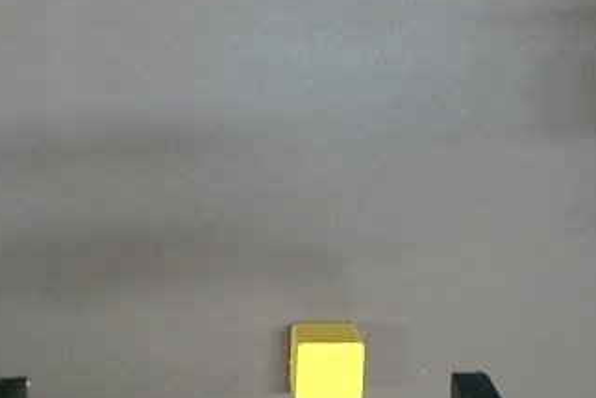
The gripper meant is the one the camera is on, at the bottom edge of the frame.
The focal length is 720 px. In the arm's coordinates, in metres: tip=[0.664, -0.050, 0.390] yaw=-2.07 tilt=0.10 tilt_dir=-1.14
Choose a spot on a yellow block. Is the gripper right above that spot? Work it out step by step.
Yellow block: pixel (326, 347)
Spot straight below the gripper: (238, 186)
Error right in the picture: about 0.063 m
Error up in the picture: about -0.113 m
Picture right, in the arm's axes = (cos(yaw), sin(yaw)) = (cos(-2.07), sin(-2.07)) = (-0.479, -0.878)
Picture up, in the arm's axes = (-sin(yaw), cos(yaw)) = (0.878, -0.479)
Move = error right * picture right + error up * picture up = 0.063 * (-0.479, -0.878) + (-0.113) * (0.878, -0.479) = (-0.129, -0.001) m
Goal = tip + move = (0.664, -0.050) + (-0.129, -0.001) = (0.535, -0.051) m
Distance to move = sqrt((-0.129)^2 + (-0.001)^2) = 0.129 m
Lined up (within 0.02 m)? 0.129 >= 0.02, so no
